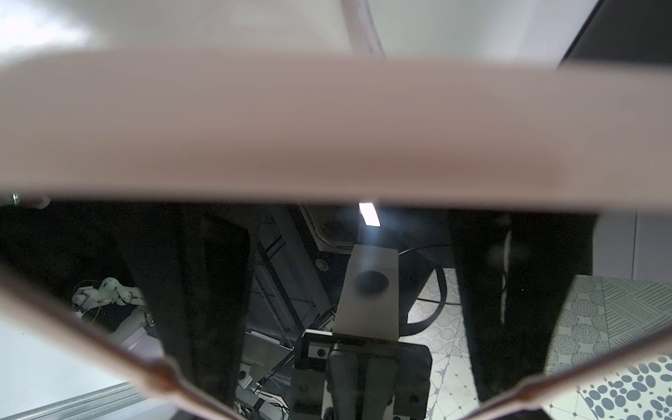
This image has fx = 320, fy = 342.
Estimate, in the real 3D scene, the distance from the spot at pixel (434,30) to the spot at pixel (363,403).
5.2 inches.
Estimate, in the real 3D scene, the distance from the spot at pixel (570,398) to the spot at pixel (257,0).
31.5 inches.
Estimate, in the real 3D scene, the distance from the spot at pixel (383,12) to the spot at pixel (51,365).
9.7 inches.
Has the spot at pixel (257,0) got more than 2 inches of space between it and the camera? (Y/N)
Y.
